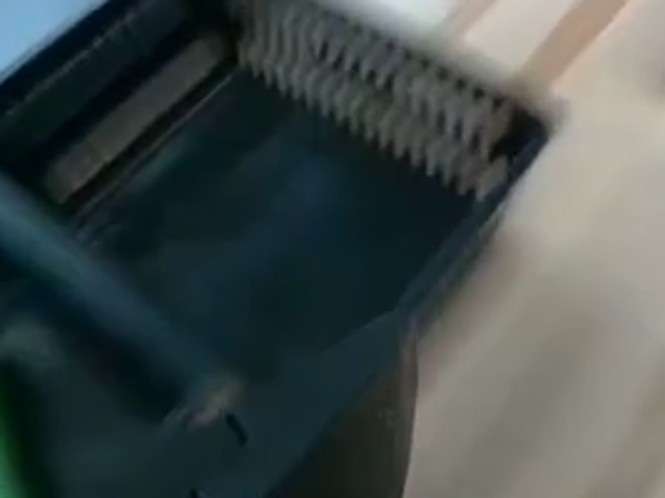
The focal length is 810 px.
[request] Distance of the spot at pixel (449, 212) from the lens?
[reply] I'd say 27.6 cm.
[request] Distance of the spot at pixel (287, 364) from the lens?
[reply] I'd say 26.1 cm.
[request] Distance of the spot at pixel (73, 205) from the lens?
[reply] I'd say 30.2 cm.
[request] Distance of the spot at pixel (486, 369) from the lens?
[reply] I'd say 24.7 cm.
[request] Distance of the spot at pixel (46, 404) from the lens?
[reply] I'd say 27.7 cm.
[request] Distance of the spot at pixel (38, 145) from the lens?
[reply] I'd say 29.0 cm.
